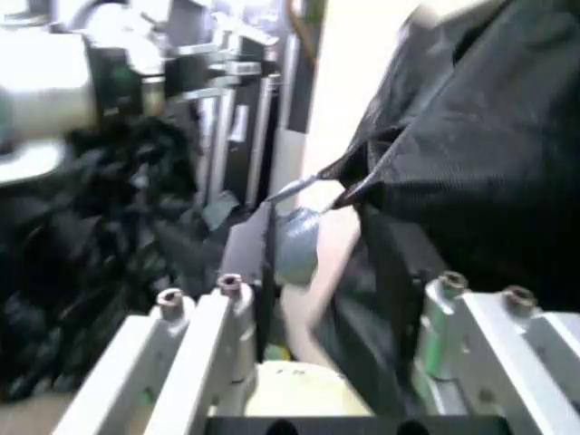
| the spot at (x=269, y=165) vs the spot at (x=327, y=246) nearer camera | the spot at (x=327, y=246) |
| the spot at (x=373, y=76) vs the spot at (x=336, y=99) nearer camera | the spot at (x=373, y=76) |
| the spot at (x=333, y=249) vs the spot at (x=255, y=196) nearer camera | the spot at (x=333, y=249) |
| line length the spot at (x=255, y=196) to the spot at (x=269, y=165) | 0.118 meters |
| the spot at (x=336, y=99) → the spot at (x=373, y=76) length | 0.119 meters |
